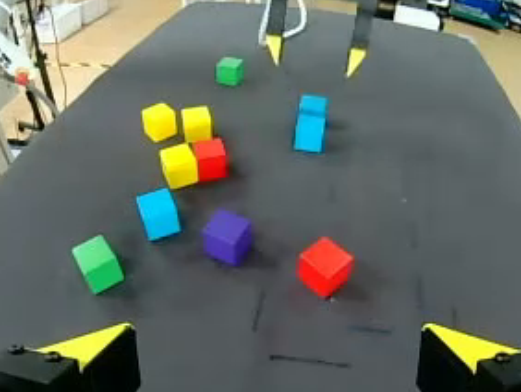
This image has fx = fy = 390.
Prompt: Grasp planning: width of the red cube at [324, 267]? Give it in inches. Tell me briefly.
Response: About 1.5 inches.

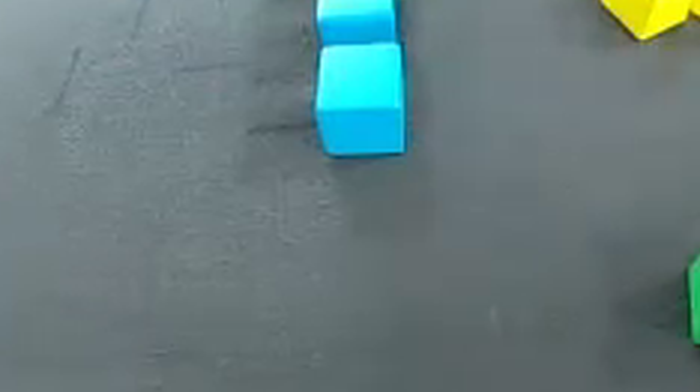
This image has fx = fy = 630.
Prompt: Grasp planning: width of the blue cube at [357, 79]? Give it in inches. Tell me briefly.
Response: About 1.2 inches.

